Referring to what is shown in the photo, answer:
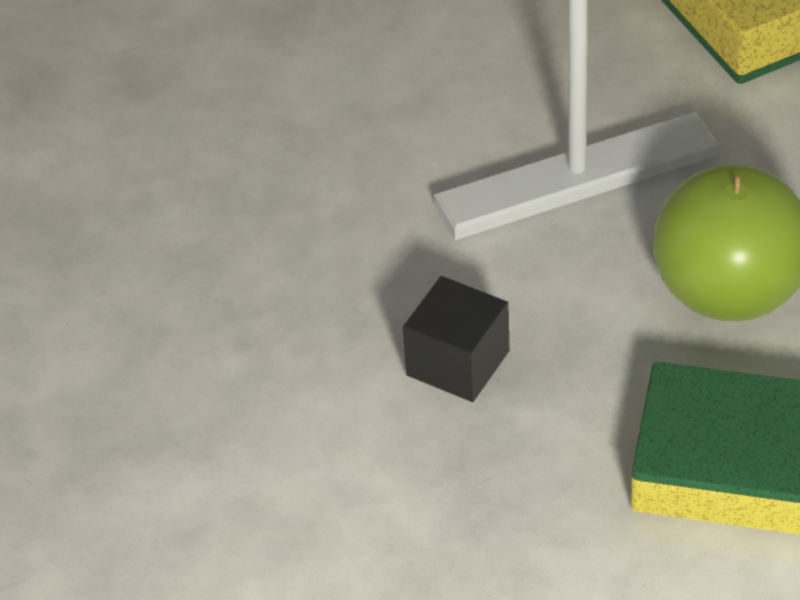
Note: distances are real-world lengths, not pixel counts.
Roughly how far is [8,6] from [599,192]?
393mm

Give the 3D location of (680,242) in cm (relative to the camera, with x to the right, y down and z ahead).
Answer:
(14.4, -2.9, 126.0)

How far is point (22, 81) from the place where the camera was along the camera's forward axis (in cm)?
145.6

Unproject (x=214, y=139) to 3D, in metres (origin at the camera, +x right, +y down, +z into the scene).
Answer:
(-0.107, -0.092, 1.414)

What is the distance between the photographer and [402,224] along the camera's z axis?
1362 mm

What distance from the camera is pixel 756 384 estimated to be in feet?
4.040

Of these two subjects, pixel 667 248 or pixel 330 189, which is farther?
pixel 330 189

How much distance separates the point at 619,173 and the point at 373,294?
0.156 m

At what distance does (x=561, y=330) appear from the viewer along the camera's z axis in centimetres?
130.4

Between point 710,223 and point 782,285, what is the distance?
5.0cm

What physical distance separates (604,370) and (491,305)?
71 millimetres

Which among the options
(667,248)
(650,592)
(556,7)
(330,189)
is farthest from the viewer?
(556,7)

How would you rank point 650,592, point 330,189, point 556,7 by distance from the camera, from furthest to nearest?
point 556,7 > point 330,189 > point 650,592

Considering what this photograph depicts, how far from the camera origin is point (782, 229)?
1253 millimetres

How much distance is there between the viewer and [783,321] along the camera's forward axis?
1.300 metres

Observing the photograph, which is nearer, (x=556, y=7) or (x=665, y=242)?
(x=665, y=242)

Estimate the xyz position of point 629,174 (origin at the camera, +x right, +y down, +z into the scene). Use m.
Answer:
(0.127, -0.070, 1.365)

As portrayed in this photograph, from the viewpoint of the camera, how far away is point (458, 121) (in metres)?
1.414

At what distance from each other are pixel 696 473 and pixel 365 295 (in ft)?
0.744

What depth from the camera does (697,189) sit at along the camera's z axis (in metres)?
1.268

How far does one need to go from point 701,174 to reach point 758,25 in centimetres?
15.6

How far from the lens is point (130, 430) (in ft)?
4.177
